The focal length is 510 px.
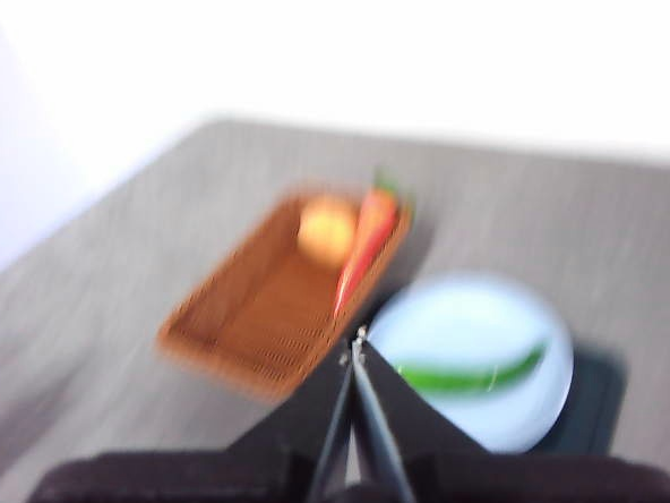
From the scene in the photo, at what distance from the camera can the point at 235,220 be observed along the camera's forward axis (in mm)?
780

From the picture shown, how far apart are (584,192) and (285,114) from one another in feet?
1.851

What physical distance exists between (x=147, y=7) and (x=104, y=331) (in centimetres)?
61.0

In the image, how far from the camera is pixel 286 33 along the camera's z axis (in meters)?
0.868

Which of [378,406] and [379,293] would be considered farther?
[379,293]

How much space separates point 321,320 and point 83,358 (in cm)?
30.0

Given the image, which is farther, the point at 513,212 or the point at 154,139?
the point at 154,139

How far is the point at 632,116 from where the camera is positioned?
0.671m

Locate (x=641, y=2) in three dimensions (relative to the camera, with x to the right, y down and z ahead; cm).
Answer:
(35.6, -29.0, 58.4)

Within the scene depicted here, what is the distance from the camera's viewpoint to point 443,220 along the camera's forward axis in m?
0.683

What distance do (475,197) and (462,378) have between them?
0.302m

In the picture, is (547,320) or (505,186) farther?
(505,186)

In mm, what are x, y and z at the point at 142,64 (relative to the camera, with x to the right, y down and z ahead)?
(-354, -345, 960)

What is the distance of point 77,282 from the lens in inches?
29.53

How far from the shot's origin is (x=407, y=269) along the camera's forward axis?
63.0 cm

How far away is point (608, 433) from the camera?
42.4 centimetres

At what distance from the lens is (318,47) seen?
0.854 m

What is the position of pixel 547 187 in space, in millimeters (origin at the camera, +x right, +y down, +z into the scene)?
(288, -87, 686)

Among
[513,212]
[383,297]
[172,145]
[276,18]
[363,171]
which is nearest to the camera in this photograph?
[383,297]

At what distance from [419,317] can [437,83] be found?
41.5cm

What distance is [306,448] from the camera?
3.02 inches

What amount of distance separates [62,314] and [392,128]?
0.579 metres

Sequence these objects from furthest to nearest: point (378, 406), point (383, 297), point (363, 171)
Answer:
point (363, 171), point (383, 297), point (378, 406)
